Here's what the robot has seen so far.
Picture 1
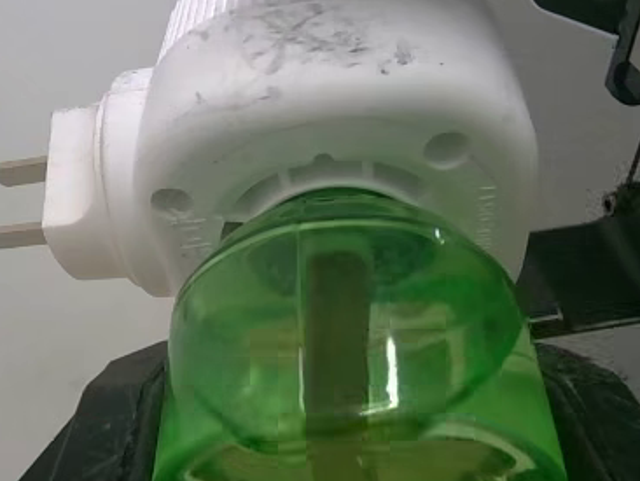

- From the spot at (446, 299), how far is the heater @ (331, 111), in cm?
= 2.4
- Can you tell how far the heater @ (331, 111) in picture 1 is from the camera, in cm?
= 7.7
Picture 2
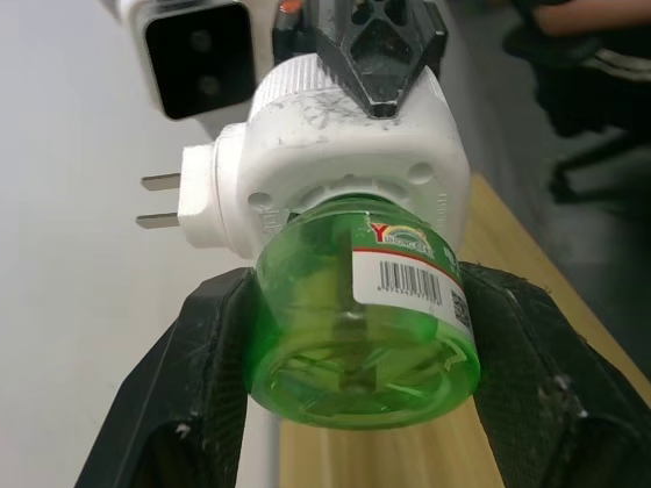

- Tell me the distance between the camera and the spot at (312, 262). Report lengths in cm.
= 7.8
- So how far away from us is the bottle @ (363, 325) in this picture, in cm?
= 6.9
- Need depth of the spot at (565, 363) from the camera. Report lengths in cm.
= 6.3
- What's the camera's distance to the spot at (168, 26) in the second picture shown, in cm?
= 15.2
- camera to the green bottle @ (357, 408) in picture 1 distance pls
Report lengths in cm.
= 6.1
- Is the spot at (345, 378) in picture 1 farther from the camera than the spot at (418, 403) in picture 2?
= No.
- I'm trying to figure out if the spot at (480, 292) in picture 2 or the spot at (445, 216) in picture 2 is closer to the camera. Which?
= spot at (480, 292) in picture 2
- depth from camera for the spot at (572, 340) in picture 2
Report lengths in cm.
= 6.8
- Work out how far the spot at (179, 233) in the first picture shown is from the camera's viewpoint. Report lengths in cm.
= 8.4
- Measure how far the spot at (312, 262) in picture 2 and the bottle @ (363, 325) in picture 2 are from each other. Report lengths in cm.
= 1.5
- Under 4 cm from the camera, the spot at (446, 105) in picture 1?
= No.
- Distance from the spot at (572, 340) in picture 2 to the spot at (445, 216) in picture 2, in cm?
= 4.7
